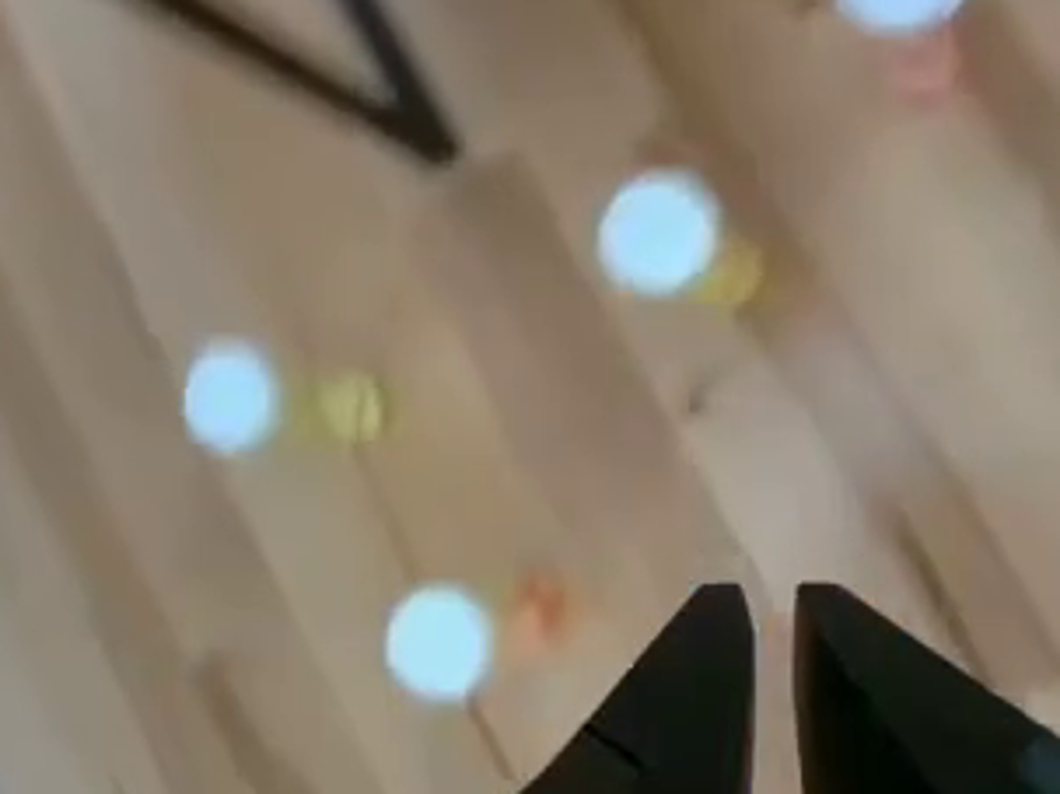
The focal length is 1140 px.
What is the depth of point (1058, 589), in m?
0.29
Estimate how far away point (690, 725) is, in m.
0.07
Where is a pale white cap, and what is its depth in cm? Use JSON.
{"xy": [446, 627], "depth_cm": 27.1}
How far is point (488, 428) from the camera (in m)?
0.33
